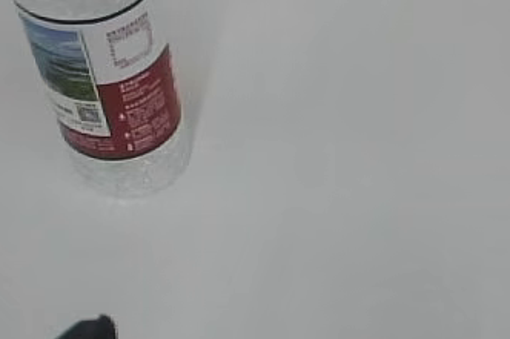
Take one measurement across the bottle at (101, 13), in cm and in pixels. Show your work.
Real size ≈ 5.7 cm
Endpoints: (25, 29), (157, 3)
Size in pixels = √((157 − 25)² + (29 − 3)²) = 135 px
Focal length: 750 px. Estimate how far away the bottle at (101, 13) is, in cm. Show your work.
Depth = focal length × real size / size in pixels = 750 × 5.7 / 135 = 31.7 cm
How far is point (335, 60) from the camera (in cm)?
48.0
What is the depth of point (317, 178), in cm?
42.2
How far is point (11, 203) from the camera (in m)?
0.41
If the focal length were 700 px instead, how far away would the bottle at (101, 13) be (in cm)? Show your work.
Depth = focal length × real size / size in pixels = 700 × 5.7 / 135 = 29.6 cm
